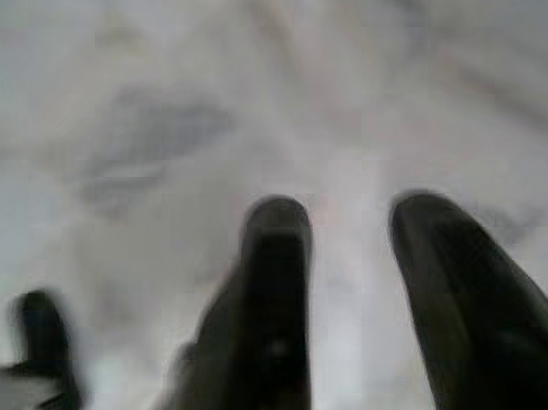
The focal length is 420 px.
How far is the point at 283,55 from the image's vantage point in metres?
0.662

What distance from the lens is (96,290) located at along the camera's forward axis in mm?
647

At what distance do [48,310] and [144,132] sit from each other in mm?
295

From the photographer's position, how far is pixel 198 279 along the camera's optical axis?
2.115 ft

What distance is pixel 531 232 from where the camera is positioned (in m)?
0.683

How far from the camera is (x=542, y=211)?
0.701 m

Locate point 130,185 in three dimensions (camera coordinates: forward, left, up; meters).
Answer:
(0.653, 0.218, 0.029)

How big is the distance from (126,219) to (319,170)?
0.995ft

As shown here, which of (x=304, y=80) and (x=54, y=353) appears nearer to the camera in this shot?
(x=54, y=353)

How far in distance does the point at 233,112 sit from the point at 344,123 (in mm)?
173

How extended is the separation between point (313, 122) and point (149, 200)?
278 millimetres

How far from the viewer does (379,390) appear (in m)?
0.629

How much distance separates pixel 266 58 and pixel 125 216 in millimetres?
327

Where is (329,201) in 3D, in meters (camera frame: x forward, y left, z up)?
(0.646, -0.086, 0.005)

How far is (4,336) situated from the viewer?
2.130 feet

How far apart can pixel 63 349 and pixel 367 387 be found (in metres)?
0.439

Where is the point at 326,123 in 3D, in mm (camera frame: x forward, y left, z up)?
(653, -83, 127)

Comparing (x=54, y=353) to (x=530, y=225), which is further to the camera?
(x=530, y=225)

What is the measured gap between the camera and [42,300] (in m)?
0.638

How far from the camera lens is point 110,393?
0.640 m
